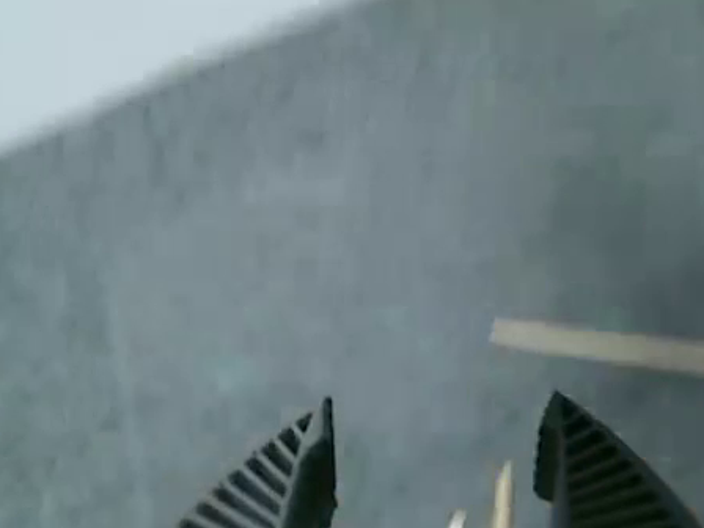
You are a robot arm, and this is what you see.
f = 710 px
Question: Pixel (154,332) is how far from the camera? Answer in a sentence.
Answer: From the viewpoint of this photo, pixel (154,332) is 0.370 m away.

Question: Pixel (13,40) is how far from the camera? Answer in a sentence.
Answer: From the viewpoint of this photo, pixel (13,40) is 0.380 m away.

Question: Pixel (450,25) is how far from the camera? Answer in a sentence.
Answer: From the viewpoint of this photo, pixel (450,25) is 0.382 m away.

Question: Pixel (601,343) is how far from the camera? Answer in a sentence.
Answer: From the viewpoint of this photo, pixel (601,343) is 0.302 m away.

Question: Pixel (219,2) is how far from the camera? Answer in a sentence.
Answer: From the viewpoint of this photo, pixel (219,2) is 0.393 m away.

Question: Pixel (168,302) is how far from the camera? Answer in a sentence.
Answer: From the viewpoint of this photo, pixel (168,302) is 0.373 m away.

